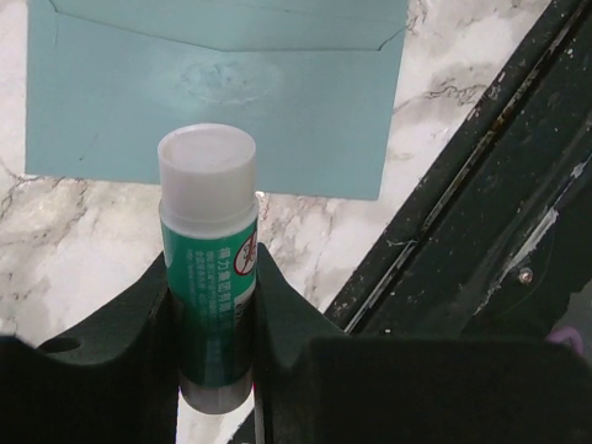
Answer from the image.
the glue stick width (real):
2 cm
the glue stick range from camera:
9 cm
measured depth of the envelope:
28 cm
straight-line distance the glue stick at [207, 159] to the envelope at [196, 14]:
22 cm
